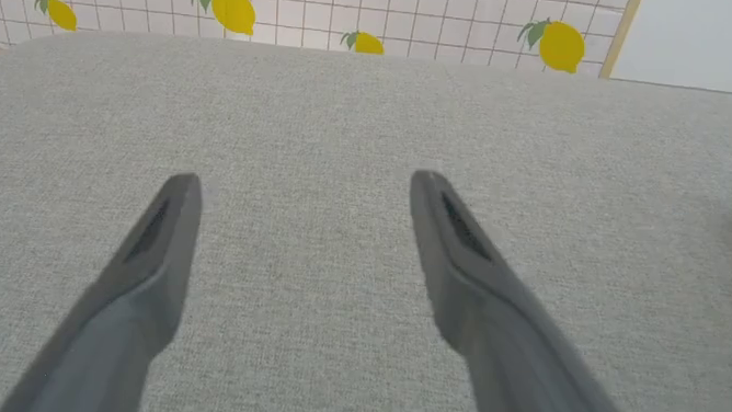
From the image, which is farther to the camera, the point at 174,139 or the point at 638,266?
the point at 174,139

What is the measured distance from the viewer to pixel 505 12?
37.73 inches

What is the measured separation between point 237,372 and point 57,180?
16.4cm

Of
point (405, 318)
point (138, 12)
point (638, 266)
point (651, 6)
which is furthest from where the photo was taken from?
point (651, 6)

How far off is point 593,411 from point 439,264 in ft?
0.127

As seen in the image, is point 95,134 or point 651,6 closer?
point 95,134

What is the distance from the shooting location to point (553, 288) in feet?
0.911

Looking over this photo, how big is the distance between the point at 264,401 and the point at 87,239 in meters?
0.125

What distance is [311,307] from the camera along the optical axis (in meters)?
0.251

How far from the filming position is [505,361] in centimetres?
9.0

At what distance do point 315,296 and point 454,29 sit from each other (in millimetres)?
826

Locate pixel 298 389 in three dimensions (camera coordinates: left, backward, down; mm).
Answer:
(27, -221, 73)

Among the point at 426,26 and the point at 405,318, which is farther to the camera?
the point at 426,26

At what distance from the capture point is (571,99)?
17.43 inches

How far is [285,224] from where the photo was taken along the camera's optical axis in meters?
0.288

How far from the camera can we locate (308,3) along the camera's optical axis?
3.096ft

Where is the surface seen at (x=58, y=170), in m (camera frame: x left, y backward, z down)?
(0.181, -0.296, -0.020)

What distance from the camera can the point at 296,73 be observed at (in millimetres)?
422

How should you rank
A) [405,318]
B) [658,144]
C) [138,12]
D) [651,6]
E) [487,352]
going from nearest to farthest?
1. [487,352]
2. [405,318]
3. [658,144]
4. [138,12]
5. [651,6]

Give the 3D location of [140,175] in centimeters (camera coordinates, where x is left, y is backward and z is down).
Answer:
(13.2, -30.2, -1.7)

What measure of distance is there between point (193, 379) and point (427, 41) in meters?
0.878

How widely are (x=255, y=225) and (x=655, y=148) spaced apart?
0.912 feet

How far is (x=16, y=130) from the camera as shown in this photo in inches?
12.69
